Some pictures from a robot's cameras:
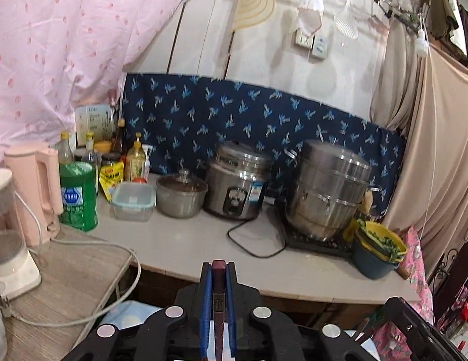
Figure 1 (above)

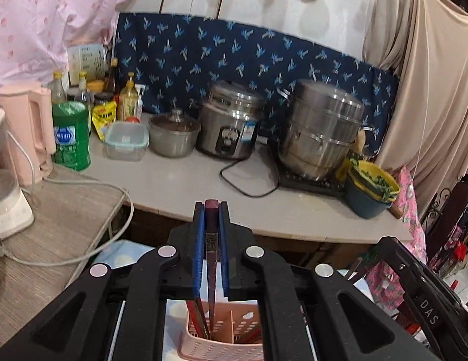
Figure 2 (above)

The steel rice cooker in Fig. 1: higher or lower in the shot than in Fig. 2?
lower
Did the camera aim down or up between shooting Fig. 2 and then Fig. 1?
up
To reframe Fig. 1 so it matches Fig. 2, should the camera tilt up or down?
down
